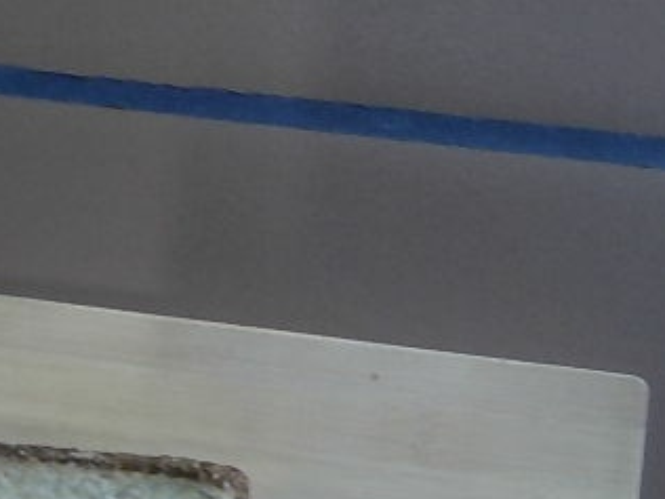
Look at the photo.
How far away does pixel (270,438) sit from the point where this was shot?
29.6 cm
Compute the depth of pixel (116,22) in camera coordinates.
32.9 cm
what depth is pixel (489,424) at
29.3 cm
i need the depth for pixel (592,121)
31.4 cm
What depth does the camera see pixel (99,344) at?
30.4 cm
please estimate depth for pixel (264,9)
32.6 cm
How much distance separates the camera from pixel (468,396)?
29.5 cm
